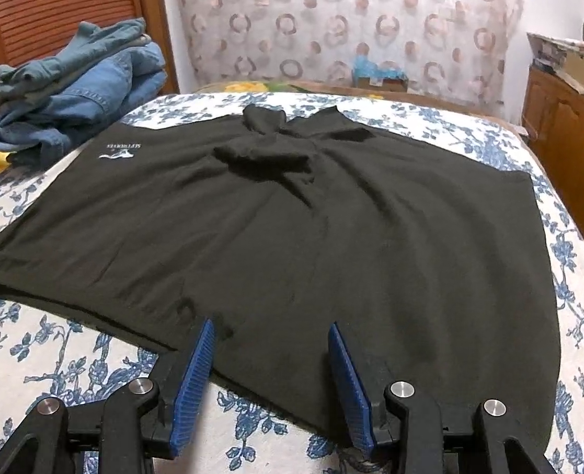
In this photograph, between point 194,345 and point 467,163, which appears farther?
point 467,163

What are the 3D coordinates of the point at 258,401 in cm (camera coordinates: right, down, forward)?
(-1.3, 6.6, 11.7)

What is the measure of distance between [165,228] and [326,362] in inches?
5.26

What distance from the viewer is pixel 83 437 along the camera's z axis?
57 millimetres

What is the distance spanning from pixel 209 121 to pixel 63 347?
0.952 ft

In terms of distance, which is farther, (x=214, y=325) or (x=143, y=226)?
(x=143, y=226)

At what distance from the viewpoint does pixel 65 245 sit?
0.613 ft

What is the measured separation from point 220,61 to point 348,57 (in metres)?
0.900

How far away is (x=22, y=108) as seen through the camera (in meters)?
0.266

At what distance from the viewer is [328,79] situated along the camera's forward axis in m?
1.945

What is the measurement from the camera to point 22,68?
23.7cm

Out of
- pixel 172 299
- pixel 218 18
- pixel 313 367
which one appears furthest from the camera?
pixel 218 18

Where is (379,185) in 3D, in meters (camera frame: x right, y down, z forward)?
(0.059, -0.034, 0.210)

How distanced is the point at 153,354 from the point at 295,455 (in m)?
0.079

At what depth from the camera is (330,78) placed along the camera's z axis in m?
1.937

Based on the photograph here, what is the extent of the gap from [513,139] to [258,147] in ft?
0.993

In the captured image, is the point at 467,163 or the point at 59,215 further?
the point at 467,163

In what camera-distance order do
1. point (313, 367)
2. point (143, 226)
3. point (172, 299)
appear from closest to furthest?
point (313, 367)
point (172, 299)
point (143, 226)

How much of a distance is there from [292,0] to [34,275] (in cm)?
213.4

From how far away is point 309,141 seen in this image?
27.0 cm

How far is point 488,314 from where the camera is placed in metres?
0.135

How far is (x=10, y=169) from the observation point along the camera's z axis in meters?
0.330

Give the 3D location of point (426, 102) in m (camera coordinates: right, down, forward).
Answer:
(0.591, -0.584, 1.230)
